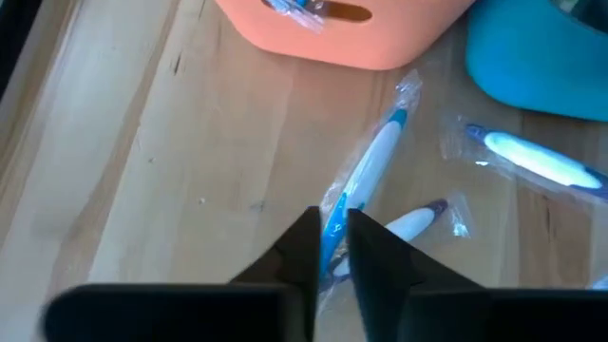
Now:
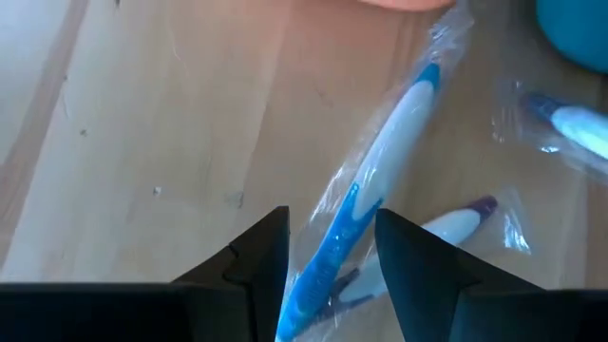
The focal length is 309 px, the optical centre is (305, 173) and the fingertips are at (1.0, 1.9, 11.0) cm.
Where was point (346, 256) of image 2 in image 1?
[338, 242]
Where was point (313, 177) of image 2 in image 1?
[314, 189]
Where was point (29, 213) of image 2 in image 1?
[114, 218]
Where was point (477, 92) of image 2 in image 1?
[430, 126]
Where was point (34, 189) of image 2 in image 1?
[117, 201]
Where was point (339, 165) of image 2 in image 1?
[332, 181]
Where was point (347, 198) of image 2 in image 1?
[339, 203]
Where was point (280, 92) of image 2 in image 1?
[288, 131]
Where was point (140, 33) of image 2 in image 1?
[191, 92]
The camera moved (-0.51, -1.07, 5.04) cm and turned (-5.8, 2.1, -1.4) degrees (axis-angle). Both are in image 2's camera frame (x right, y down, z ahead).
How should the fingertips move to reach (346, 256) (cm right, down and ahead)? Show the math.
Same point in image 1: (338, 242)
Lens distortion: small
Without the rotation = (338, 242) rotated by (5.8, -2.1, 1.4) degrees = (325, 210)
Disparity in y = 210 - 256 = -46 px
Pixels from centre = 210 - 173 = 37 px
Depth = (focal length * move down - pixels from centre * move ahead) / disparity = (309 * (-1.07) - 37 * 5.04) / (-46) = (-330.63 - 186.48) / (-46) = -517.11 / (-46) = 11.2 cm
Right of the camera = (x - centre x) * depth / focal length = (346 - 305) * 11.2 / 309 = 1.5 cm
Down from the camera = (y - centre y) * depth / focal length = (256 - 173) * 11.2 / 309 = 3.0 cm
From the fingertips = (right, down, depth) - fingertips = (1.5, 3.0, 11.2) - (1.0, 1.9, 11.0) = (0.5, 1.1, 0.2) cm
Would closing now pinch that exact spot? maybe
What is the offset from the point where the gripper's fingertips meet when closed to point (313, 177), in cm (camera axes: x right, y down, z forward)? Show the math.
Same point in image 1: (314, 189)
Lens distortion: small
Without the rotation = (314, 189) rotated by (5.8, -2.1, 1.4) degrees = (303, 158)
Disparity in y = 158 - 177 = -19 px
Pixels from centre = 158 - 173 = -15 px
Depth = (focal length * move down - pixels from centre * move ahead) / disparity = (309 * (-1.07) - (-15) * 5.04) / (-19) = (-330.63 - (-75.6)) / (-19) = -255.03 / (-19) = 13.4 cm
Right of the camera = (x - centre x) * depth / focal length = (313 - 305) * 13.4 / 309 = 0.3 cm
Down from the camera = (y - centre y) * depth / focal length = (177 - 173) * 13.4 / 309 = 0.2 cm
From the fingertips = (right, down, depth) - fingertips = (0.3, 0.2, 13.4) - (1.0, 1.9, 11.0) = (-0.7, -1.7, 2.4) cm
Would closing now pinch that exact spot? no
